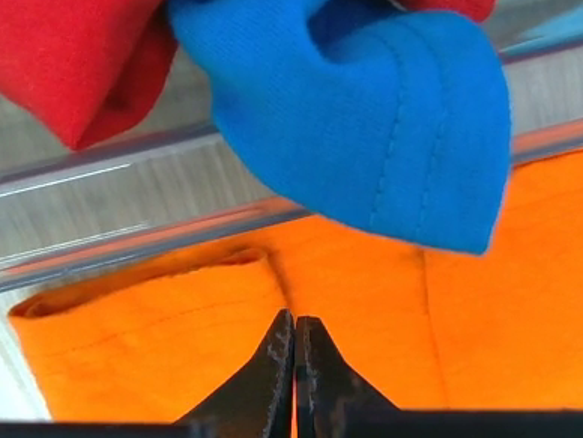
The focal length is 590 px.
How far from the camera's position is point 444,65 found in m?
0.084

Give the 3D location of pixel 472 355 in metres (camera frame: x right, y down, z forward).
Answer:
(0.064, 0.049, 0.205)

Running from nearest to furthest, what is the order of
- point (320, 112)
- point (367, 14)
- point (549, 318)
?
point (320, 112) → point (367, 14) → point (549, 318)

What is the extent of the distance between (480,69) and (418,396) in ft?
0.492

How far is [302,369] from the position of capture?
109mm

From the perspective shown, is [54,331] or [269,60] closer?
[269,60]

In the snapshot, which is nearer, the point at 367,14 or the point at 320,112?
the point at 320,112

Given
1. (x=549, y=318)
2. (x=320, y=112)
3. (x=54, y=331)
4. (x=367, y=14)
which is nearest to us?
(x=320, y=112)

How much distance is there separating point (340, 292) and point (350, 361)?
0.026 metres

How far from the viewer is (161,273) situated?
0.185 metres

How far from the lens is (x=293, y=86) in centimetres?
7.7

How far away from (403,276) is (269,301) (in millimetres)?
45

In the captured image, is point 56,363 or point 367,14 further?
point 56,363

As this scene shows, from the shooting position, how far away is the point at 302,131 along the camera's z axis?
7.8 centimetres

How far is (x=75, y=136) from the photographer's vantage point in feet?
0.308

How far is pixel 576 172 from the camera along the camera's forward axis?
0.191m

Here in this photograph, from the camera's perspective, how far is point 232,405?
0.090m

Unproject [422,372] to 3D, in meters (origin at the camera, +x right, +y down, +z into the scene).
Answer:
(0.047, 0.055, 0.206)

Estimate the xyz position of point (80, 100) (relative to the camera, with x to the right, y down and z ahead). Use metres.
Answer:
(-0.032, -0.018, 0.092)

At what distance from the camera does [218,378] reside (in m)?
0.195

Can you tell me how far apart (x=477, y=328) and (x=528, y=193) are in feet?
0.162

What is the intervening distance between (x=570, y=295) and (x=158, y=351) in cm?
14.3
